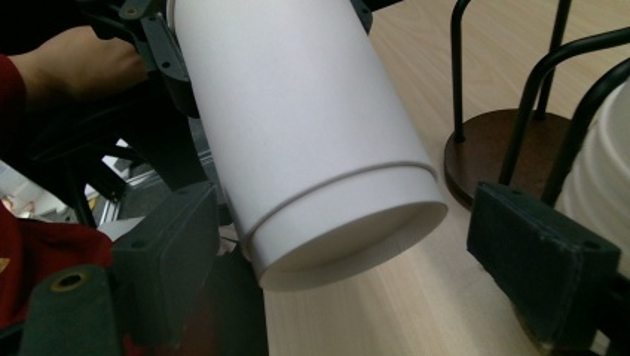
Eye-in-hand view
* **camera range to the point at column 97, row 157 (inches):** 52.3
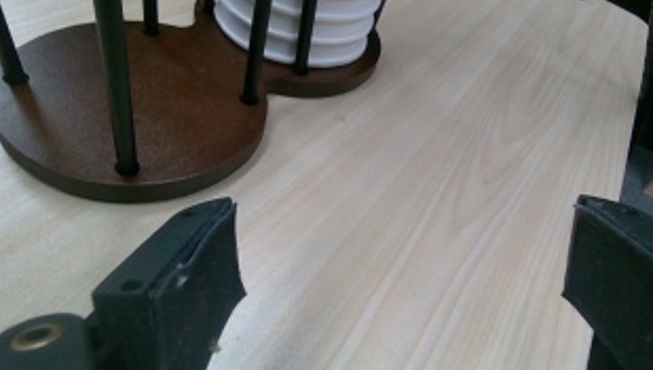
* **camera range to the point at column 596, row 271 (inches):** 3.2
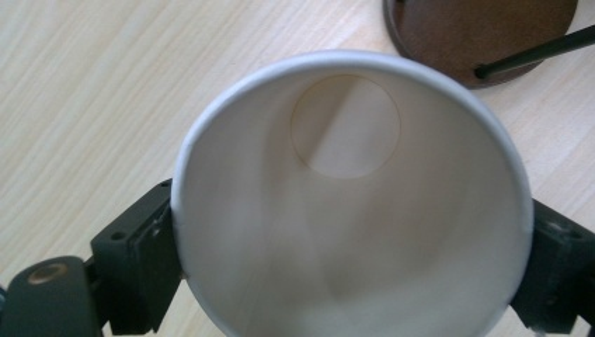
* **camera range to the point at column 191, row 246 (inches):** 3.1
